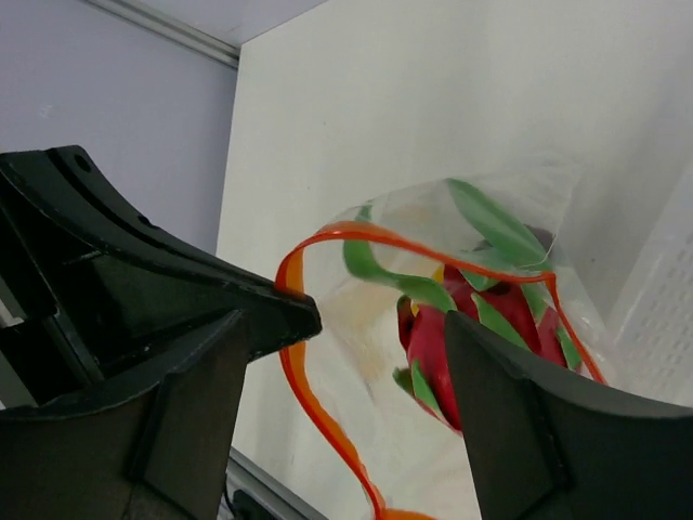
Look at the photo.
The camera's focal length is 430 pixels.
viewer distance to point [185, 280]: 0.16 meters
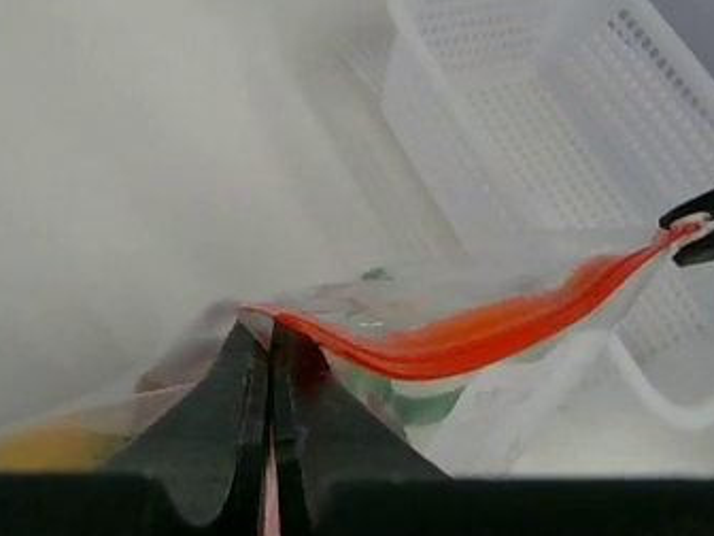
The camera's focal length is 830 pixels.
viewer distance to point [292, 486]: 0.08 meters
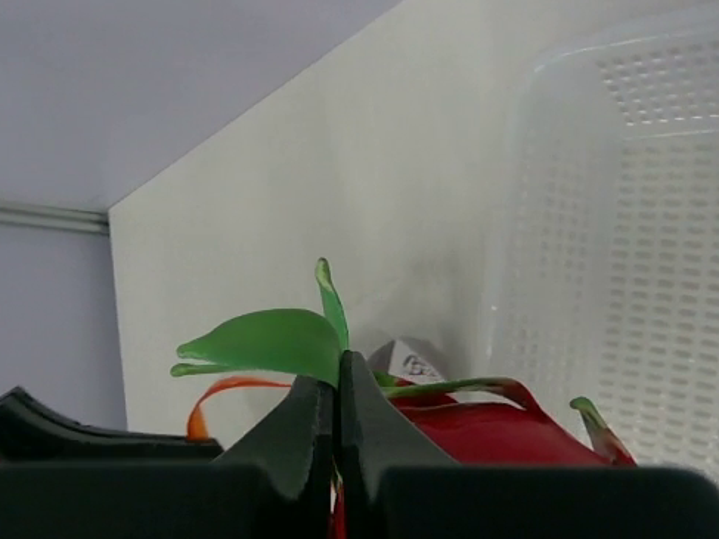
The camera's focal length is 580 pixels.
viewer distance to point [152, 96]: 0.67 meters
